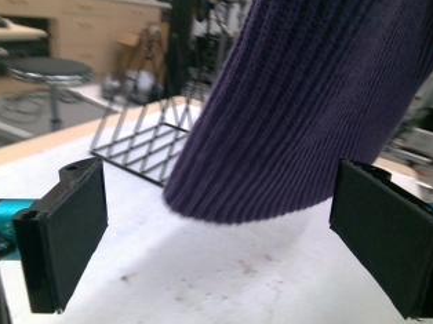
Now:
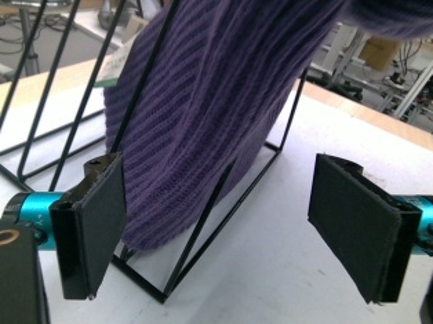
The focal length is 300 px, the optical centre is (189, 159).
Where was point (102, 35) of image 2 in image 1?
[105, 103]
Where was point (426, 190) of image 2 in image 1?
hidden
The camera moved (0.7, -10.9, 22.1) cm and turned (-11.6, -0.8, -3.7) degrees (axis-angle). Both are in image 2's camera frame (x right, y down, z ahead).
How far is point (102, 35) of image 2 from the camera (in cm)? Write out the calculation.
In image 1: (105, 103)
Lens distortion: small
Corrected for the turn = (105, 103) rotated by (11.6, 0.8, 3.7) degrees = (110, 31)
Parallax in x = 110 - 102 = 8 px, too small to triangulate
Estimated depth ~ 216.2 cm
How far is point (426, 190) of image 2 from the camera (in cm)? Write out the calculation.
In image 1: hidden, so can't triangulate
Estimated depth ~ 29.1 cm
